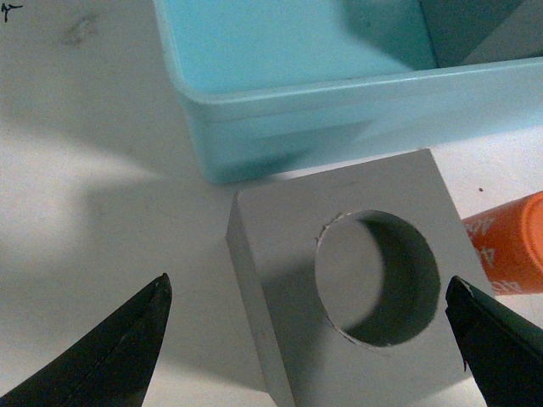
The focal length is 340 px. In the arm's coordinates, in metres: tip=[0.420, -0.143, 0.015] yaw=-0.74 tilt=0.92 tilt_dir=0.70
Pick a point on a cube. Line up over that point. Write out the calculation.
Cube: at (280, 264)
Spot straight below the gripper: (288, 287)
Gap right in the picture ≈ -0.003 m
Gap up in the picture ≈ 0.008 m
Picture right, in the arm's axes = (cos(yaw), sin(yaw)) = (cos(-0.74), sin(-0.74)) = (0.738, -0.674)
Picture up, in the arm's axes = (-sin(yaw), cos(yaw)) = (0.674, 0.738)
Move = gap right × picture right + gap up × picture up = -0.003 × (0.738, -0.674) + 0.008 × (0.674, 0.738) = (0.003, 0.008) m
Goal = tip + move = (0.420, -0.143) + (0.003, 0.008) = (0.423, -0.135) m
Distance to move = √(0.003² + 0.008²) = 0.009 m
Lined up before the move (within 0.02 m)? 0.009 < 0.02, so yes
